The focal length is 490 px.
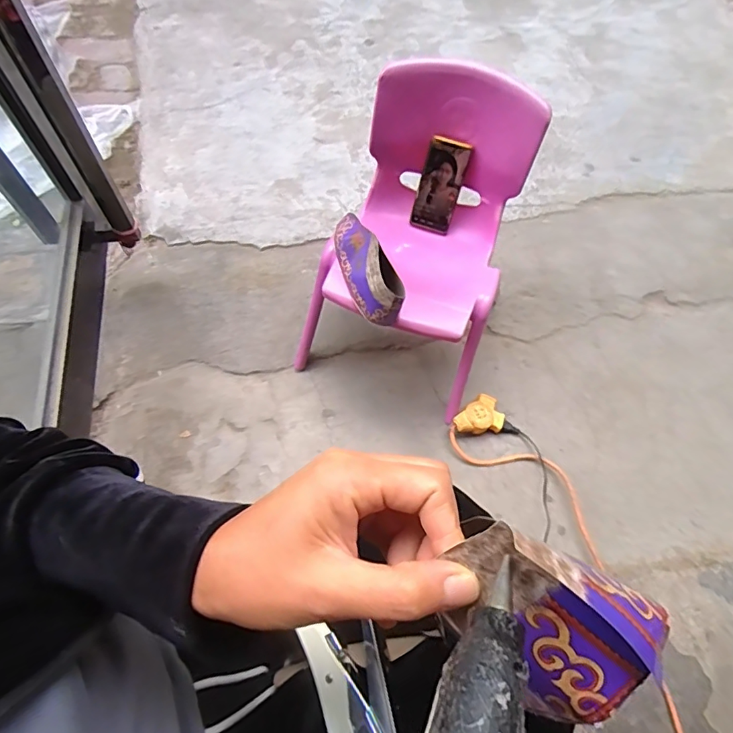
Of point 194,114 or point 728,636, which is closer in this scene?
point 728,636

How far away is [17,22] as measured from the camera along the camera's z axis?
1160mm

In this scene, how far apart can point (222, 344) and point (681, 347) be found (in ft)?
3.238

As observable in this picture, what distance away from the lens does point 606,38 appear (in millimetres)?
1473

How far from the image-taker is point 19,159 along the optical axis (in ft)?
3.781

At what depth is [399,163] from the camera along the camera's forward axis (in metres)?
0.873

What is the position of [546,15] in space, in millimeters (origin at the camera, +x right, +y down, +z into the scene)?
(546, -1069, 1499)

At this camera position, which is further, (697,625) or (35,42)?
(35,42)

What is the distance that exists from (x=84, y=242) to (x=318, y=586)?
0.971 meters

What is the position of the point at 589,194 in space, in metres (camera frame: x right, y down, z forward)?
(0.565, -0.436, 1.253)

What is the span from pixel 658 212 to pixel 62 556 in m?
1.401

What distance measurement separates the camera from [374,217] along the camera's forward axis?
0.913m

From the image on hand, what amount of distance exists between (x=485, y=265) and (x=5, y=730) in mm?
816

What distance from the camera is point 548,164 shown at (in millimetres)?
1288

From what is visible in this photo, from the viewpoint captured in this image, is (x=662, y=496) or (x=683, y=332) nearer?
(x=662, y=496)

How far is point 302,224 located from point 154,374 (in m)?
0.489

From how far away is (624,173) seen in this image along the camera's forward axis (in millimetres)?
1266

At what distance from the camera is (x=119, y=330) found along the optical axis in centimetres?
105.2

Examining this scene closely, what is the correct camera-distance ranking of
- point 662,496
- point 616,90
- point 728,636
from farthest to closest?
point 616,90, point 662,496, point 728,636

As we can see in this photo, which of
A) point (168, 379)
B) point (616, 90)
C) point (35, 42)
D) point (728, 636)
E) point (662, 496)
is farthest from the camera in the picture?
point (616, 90)

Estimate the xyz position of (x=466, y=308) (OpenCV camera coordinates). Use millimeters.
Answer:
(164, -96, 812)

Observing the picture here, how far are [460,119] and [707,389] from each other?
2.442ft

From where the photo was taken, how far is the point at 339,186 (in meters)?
1.245
